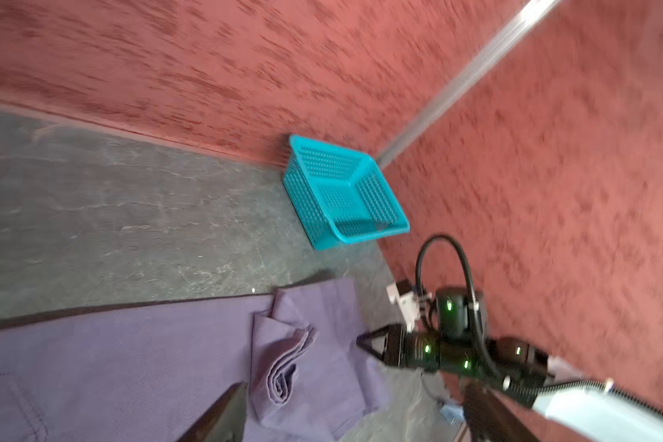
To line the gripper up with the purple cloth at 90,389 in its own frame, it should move 10.8 inches left and 6.7 inches down.
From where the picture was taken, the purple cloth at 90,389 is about 11.2 inches away.
